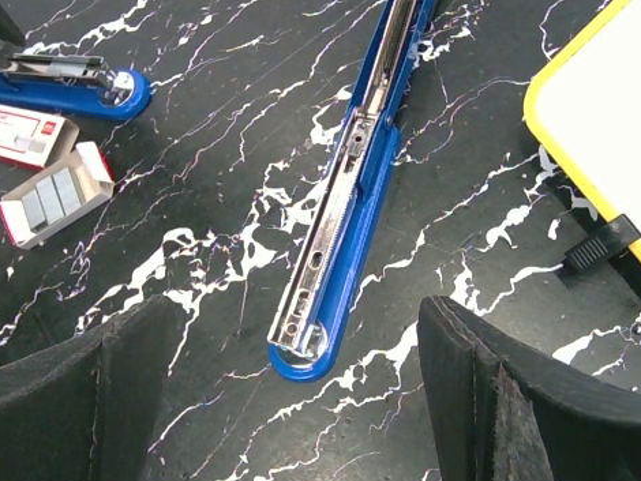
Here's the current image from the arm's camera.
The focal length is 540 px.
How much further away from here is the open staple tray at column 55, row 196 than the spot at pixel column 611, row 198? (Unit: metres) 0.112
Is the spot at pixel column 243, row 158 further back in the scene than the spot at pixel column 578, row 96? Yes
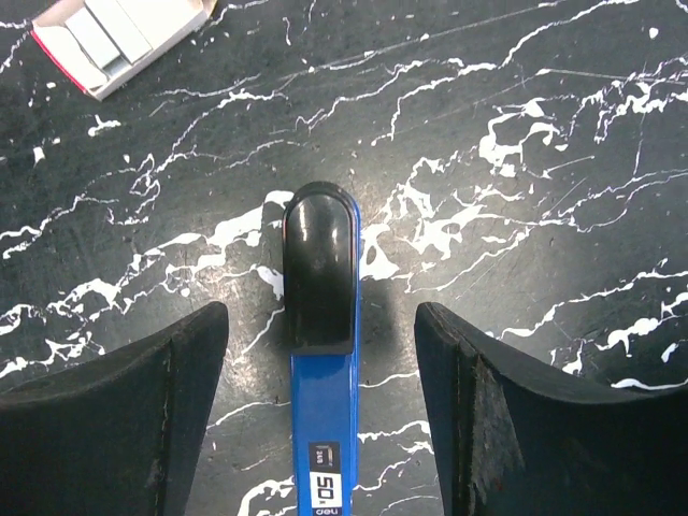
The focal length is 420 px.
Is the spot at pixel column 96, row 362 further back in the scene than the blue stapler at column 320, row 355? No
